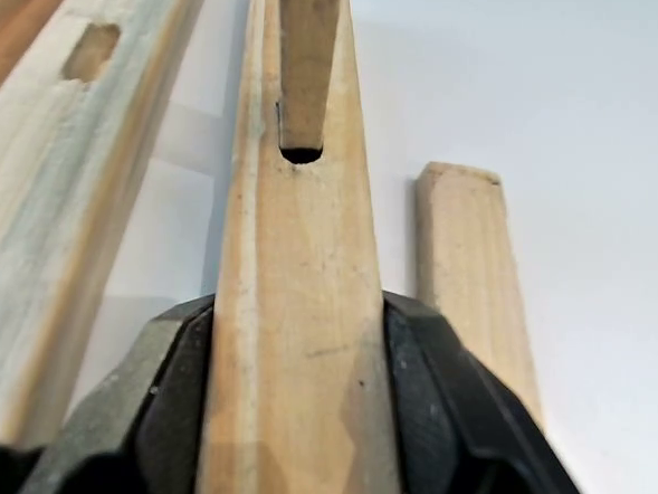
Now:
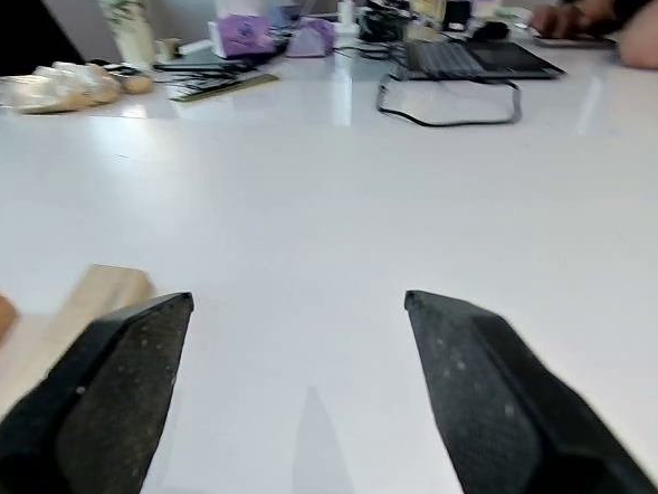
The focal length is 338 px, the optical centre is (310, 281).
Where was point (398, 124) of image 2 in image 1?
out of view
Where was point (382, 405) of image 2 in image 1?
[472, 115]
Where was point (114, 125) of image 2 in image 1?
out of view
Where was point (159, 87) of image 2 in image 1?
out of view
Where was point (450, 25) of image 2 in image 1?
out of view
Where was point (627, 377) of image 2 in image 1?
out of view
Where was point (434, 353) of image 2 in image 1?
on the gripper
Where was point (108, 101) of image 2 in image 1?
out of view
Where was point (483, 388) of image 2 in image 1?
on the gripper
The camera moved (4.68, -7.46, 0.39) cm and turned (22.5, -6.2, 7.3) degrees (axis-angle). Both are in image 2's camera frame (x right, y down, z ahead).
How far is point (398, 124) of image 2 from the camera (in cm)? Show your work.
Match in image 1: out of view, so can't triangulate
Estimated depth ~ 43.8 cm
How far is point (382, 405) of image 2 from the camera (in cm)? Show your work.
Match in image 1: (472, 115)
Lens distortion: small
Corrected for the turn = (472, 115) rotated by (-22.5, 6.2, -7.3) degrees = (484, 235)
Shift in y = 235 - 405 = -170 px
Pixels from centre = 235 - 281 = -46 px
Depth = (focal length * move down - pixels from centre * move ahead) / shift = (338 * (-7.46) - (-46) * 0.39) / (-170) = (-2521.48 - (-17.94)) / (-170) = -2503.54 / (-170) = 14.7 cm
